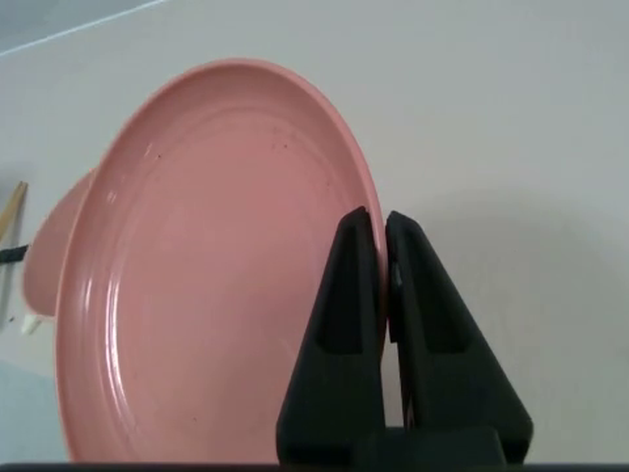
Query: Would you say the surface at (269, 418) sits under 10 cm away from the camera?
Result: No.
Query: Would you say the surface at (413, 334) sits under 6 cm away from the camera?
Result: No.
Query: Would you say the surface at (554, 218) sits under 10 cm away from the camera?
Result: No.
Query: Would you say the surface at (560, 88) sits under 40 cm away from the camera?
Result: Yes.
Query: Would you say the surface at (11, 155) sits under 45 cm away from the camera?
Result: No.
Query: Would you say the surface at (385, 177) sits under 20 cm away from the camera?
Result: No.
